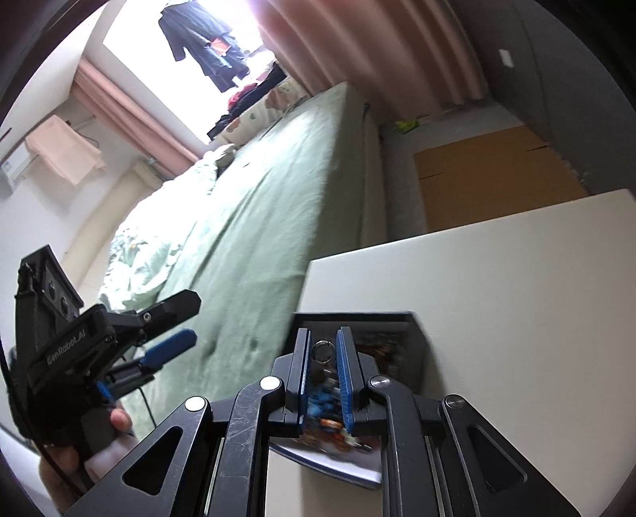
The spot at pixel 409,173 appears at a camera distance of 1.017 metres.
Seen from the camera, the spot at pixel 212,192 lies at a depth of 1.206 metres.
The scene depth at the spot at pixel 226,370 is 0.306 metres.
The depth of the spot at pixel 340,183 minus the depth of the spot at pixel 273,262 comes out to 0.140 metres.
